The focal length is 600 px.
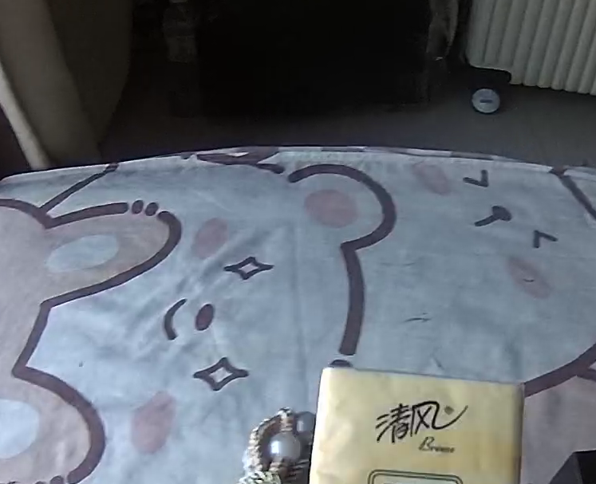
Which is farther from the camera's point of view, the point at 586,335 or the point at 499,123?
the point at 499,123

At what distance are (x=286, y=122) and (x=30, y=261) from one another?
51.2 centimetres

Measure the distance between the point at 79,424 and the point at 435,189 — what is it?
353 millimetres

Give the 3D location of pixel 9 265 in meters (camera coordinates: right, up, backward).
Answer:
(-0.261, -0.007, -0.495)

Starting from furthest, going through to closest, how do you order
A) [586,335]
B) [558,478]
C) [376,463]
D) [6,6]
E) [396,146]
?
[396,146] > [6,6] > [586,335] > [558,478] > [376,463]

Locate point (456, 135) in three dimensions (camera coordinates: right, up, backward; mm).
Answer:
(241, 174, -911)

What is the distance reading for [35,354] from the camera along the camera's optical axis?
16.55 inches

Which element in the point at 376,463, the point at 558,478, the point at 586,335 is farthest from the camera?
the point at 586,335

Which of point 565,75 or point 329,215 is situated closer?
point 329,215

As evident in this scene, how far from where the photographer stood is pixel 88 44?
69.3 centimetres

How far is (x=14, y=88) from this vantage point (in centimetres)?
50.9

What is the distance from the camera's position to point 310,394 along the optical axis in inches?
14.88

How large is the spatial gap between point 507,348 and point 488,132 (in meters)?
0.60

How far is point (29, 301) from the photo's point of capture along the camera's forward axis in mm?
462

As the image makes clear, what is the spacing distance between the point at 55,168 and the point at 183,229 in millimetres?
203

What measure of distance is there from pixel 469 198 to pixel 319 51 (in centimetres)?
43.2

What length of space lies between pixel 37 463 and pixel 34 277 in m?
0.18

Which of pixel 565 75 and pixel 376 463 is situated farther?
pixel 565 75

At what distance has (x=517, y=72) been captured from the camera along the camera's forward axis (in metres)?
0.93

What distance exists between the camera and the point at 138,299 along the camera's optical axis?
0.45 metres

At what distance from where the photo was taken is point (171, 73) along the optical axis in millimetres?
914

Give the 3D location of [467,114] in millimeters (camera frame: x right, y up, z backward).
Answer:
(271, 222, -956)

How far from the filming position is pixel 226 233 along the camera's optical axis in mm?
498
